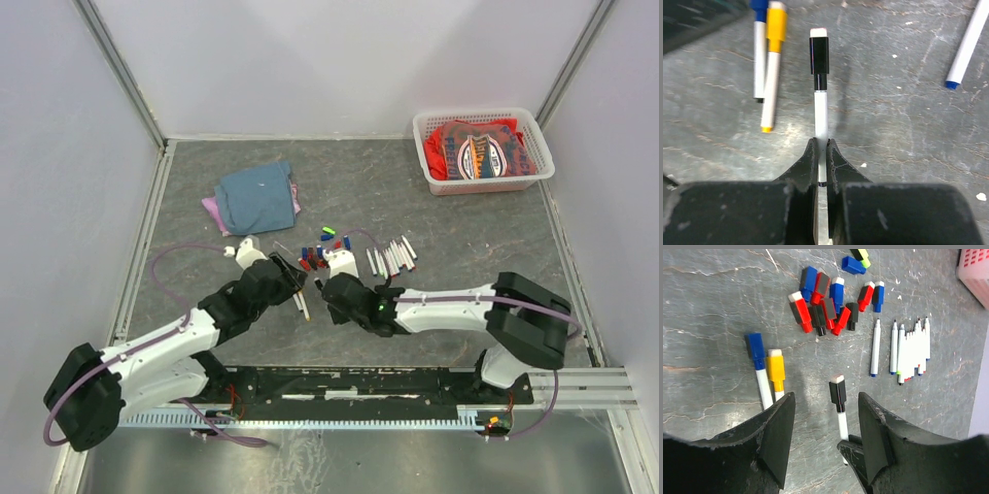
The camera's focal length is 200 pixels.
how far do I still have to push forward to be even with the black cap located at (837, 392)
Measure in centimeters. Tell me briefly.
Around 2.9 cm forward.
